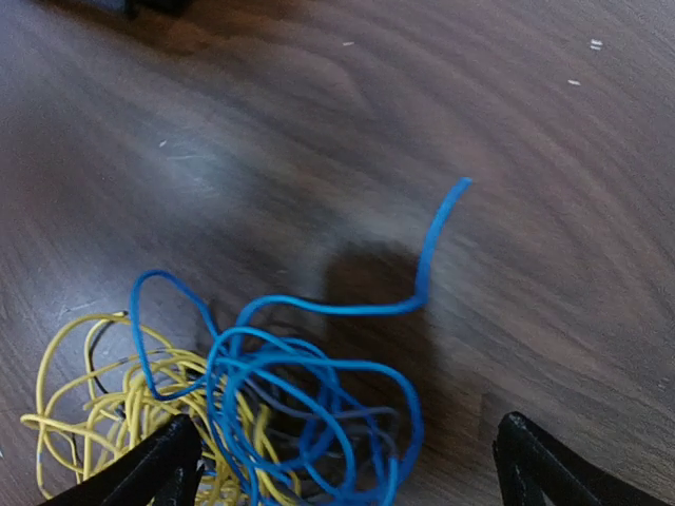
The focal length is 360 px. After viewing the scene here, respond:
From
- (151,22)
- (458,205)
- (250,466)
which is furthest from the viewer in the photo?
(151,22)

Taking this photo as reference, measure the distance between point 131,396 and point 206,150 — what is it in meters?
0.103

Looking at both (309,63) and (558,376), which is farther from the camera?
(309,63)

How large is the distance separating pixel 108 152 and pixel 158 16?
8.7 centimetres

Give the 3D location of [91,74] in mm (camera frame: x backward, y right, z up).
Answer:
(-155, -147, 103)

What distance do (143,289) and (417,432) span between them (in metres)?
0.121

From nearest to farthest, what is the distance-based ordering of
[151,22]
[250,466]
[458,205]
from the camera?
[250,466] → [458,205] → [151,22]

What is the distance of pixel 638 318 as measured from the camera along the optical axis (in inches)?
4.42

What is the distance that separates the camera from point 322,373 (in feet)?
0.389

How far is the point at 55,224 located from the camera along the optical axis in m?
0.143

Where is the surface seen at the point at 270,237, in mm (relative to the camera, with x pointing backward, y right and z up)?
(-131, -27, 5)

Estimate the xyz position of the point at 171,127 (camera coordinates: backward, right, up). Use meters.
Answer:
(-0.142, -0.077, 0.056)

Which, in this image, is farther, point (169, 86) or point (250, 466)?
point (169, 86)

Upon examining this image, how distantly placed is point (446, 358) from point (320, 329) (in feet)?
0.151

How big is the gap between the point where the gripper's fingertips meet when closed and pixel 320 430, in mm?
31

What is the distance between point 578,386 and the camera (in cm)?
11.2

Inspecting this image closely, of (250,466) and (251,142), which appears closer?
(250,466)

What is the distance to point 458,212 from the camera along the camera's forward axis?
0.126m

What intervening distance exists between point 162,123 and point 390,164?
0.343 ft

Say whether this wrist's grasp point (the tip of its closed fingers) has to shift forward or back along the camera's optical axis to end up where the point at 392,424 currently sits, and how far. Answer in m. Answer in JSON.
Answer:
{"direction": "forward", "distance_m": 0.026}

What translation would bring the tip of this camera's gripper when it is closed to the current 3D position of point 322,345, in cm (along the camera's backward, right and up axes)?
(-3.2, -0.9, 2.1)

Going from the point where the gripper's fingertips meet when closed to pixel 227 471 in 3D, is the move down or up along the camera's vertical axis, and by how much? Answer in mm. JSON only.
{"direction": "down", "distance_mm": 25}

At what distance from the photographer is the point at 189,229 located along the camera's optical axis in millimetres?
134

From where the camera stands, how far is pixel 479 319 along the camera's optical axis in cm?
12.0

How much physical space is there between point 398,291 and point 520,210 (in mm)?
56

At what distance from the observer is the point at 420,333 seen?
121mm

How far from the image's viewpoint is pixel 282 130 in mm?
136
